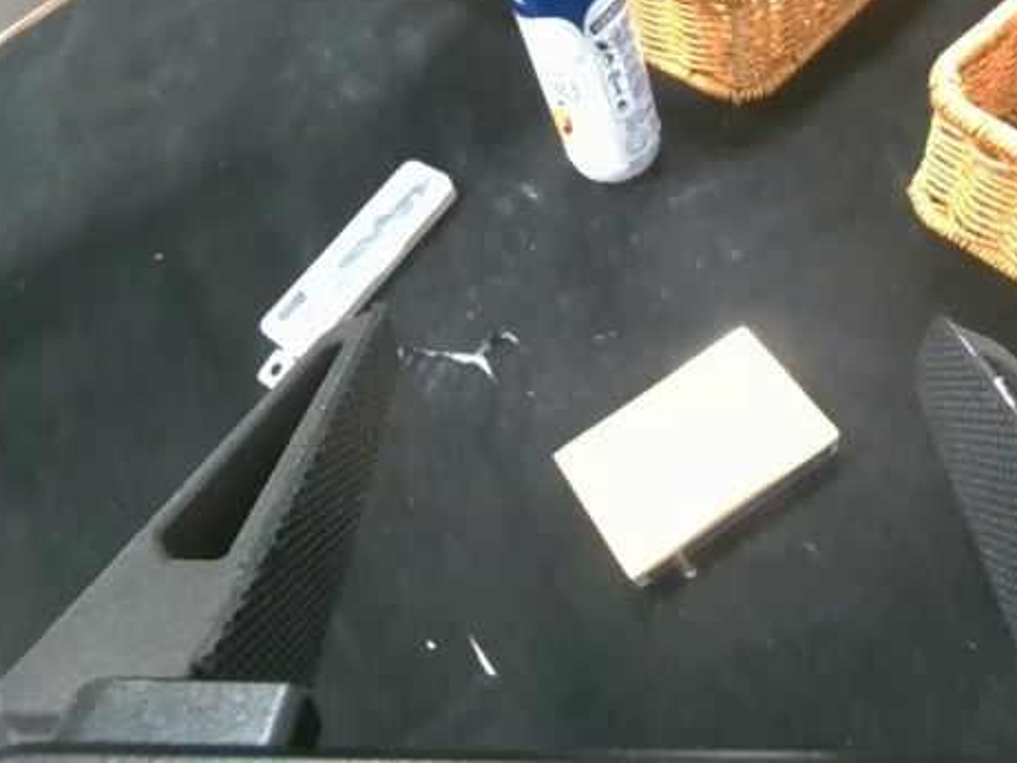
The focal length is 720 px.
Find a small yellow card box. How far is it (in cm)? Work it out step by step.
Position in the image: (724, 432)
Opposite edges: (600, 527), (801, 390)
Span in pixels = √((801 − 600)² + (527 − 390)²) = 243 px
Actual span ≈ 9.5 cm
Depth = focal length × actual span ÷ span in pixels = 720 × 9.5 ÷ 243 = 28.1 cm
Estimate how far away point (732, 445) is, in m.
0.28
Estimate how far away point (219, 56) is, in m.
0.52
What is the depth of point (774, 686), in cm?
25.3
